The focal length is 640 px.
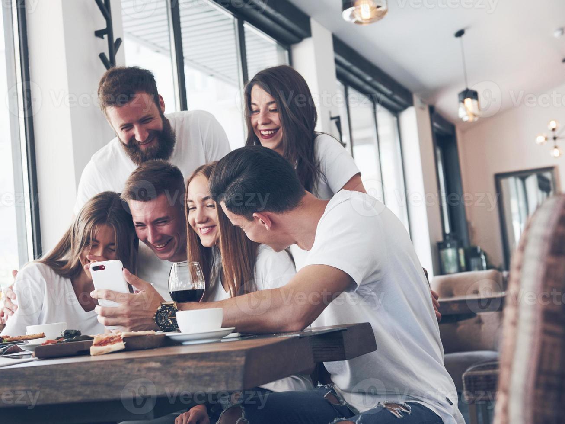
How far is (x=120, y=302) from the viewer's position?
142cm

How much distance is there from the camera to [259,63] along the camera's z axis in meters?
5.32

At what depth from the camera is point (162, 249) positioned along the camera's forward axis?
231 centimetres

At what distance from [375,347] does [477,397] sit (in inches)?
56.7

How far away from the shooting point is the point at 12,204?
9.94ft

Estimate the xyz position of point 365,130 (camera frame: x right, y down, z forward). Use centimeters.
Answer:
(100, -98, 770)

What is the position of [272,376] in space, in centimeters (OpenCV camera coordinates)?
(-1, 25, 98)

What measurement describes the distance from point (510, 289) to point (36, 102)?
2972mm

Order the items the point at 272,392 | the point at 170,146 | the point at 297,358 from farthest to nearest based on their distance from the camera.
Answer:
the point at 170,146 > the point at 272,392 > the point at 297,358

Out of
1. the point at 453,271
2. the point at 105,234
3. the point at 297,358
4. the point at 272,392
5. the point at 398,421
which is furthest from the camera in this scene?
the point at 453,271

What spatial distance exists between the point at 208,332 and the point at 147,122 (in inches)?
61.3

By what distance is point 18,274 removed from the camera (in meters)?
2.23

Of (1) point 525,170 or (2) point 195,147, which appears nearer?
(2) point 195,147

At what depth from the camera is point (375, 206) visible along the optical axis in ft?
5.20

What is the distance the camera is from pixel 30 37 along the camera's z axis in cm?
314

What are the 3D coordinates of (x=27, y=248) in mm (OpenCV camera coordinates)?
(-1215, 172, 3058)

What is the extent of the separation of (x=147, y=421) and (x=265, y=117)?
1258mm

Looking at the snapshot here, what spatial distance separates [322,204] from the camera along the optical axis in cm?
167

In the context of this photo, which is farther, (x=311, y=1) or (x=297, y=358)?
(x=311, y=1)

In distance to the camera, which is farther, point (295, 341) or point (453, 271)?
point (453, 271)

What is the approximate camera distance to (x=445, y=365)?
3497 mm

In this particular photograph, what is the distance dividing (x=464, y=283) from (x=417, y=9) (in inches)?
109

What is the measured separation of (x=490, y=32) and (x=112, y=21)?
500 centimetres
